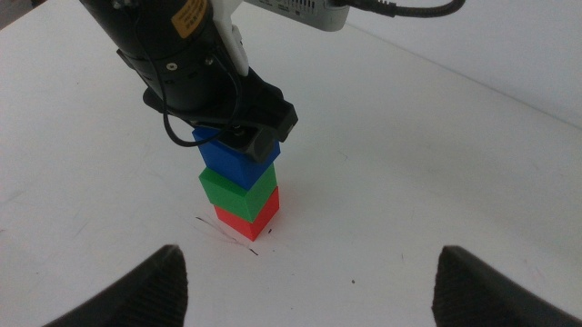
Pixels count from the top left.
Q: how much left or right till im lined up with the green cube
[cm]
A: Left by 5.1 centimetres
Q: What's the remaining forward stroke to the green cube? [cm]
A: About 24.2 centimetres
